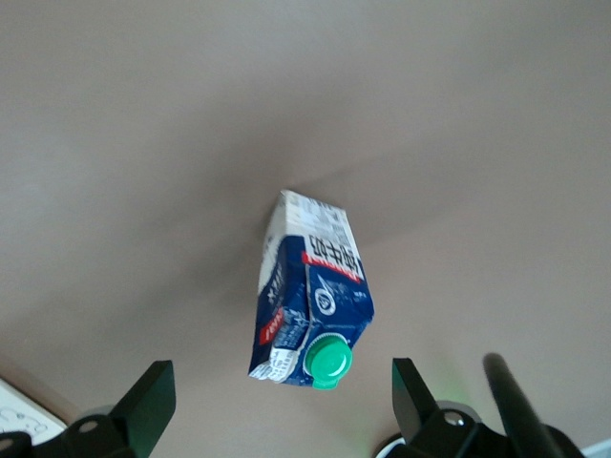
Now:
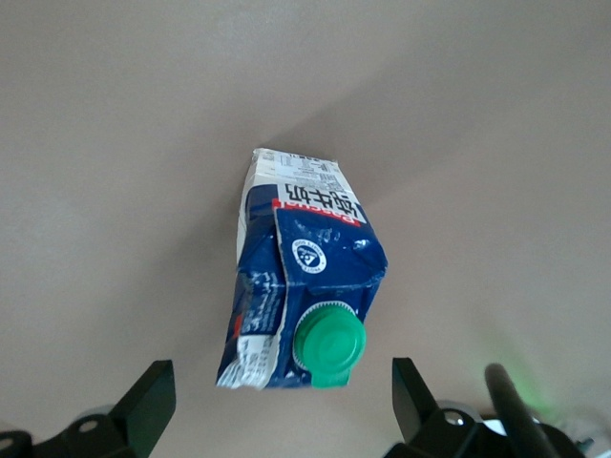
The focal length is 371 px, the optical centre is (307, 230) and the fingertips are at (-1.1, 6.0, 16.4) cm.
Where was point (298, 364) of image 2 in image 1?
[305, 370]
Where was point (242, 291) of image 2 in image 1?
[276, 314]
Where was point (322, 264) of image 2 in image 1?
[332, 309]
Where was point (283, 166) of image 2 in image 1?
[305, 213]
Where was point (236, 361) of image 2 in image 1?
[266, 362]
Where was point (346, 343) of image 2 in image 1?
[338, 362]
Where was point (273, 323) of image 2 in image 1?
[296, 343]
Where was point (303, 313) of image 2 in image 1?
[314, 338]
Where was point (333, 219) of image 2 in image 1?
[343, 276]
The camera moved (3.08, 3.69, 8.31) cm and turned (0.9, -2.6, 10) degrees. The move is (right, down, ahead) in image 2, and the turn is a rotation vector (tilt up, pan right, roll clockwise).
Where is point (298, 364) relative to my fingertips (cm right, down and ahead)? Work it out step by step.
In image 1: (305, 370)
Lens distortion: small
Corrected for the turn = (305, 370) rotated by (-0.9, 2.6, -10) degrees = (347, 374)
Disparity in x = 347 - 298 = 49 px
Pixels from centre = 347 - 307 = 40 px
Depth = (focal length × move right - pixels from centre × move ahead) / disparity = (371 × 3.08 - 40 × 8.31) / 49 = (1142.68 - 332.4) / 49 = 810.28 / 49 = 16.5 cm
Right of the camera = (x - centre x) × depth / focal length = (298 - 307) × 16.5 / 371 = -0.4 cm
Down from the camera = (y - centre y) × depth / focal length = (364 - 230) × 16.5 / 371 = 6.0 cm
From the fingertips = (right, down, depth) - fingertips = (-0.4, 6.0, 16.5) - (-1.1, 6.0, 16.4) = (0.7, 0.0, 0.1) cm
Between the fingers? yes
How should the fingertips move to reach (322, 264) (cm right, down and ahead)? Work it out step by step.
In image 1: (332, 309)
Lens distortion: small
Corrected for the turn = (332, 309) rotated by (-0.9, 2.6, -10) degrees = (363, 308)
Disparity in y = 308 - 264 = 44 px
Pixels from centre = 308 - 230 = 78 px
Depth = (focal length × move down - pixels from centre × move ahead) / disparity = (371 × 3.69 - 78 × 8.31) / 44 = (1368.99 - 648.18) / 44 = 720.81 / 44 = 16.4 cm
Right of the camera = (x - centre x) × depth / focal length = (322 - 307) × 16.4 / 371 = 0.7 cm
Down from the camera = (y - centre y) × depth / focal length = (264 - 230) × 16.4 / 371 = 1.5 cm
From the fingertips = (right, down, depth) - fingertips = (0.7, 1.5, 16.4) - (-1.1, 6.0, 16.4) = (1.8, -4.5, 0.0) cm
Between the fingers? no
